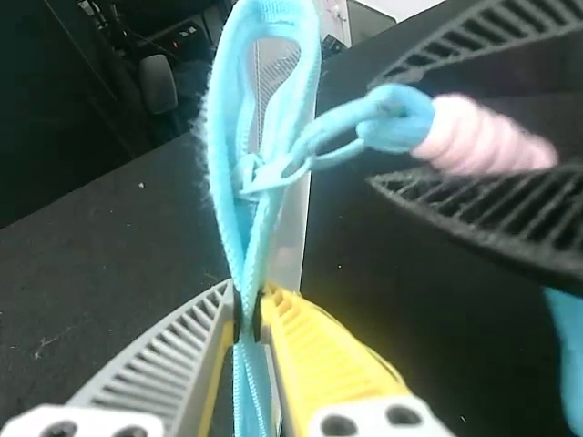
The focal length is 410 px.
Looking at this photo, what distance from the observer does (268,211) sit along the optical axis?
130mm

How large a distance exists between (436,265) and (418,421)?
0.236 metres

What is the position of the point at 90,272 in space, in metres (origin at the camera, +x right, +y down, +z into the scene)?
(-0.184, 0.057, 0.400)

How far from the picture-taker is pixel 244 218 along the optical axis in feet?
0.443

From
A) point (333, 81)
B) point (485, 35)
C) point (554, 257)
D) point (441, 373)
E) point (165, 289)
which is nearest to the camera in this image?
point (554, 257)

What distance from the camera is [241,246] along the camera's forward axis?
0.136m

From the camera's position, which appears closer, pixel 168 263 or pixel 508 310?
pixel 508 310

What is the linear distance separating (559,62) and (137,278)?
35.6 centimetres

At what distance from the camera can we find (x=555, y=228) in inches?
3.26

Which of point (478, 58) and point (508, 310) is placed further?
point (508, 310)

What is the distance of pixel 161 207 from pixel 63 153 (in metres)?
0.318

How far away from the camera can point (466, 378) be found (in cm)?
24.7

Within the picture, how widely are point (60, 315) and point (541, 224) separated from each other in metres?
0.400

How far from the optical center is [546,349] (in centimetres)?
24.4

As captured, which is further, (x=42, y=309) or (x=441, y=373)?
(x=42, y=309)

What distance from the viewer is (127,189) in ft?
1.515

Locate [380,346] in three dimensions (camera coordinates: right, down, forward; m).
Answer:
(0.065, 0.088, 0.274)

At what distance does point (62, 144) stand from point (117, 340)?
413 millimetres

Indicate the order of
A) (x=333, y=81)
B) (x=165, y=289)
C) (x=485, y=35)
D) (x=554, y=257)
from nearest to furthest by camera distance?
(x=554, y=257), (x=485, y=35), (x=165, y=289), (x=333, y=81)

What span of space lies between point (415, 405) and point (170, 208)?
1.218 feet

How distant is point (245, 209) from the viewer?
135 millimetres

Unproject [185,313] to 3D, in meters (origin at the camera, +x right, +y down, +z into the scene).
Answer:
(-0.026, 0.027, 0.113)

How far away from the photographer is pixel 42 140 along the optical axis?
617 millimetres
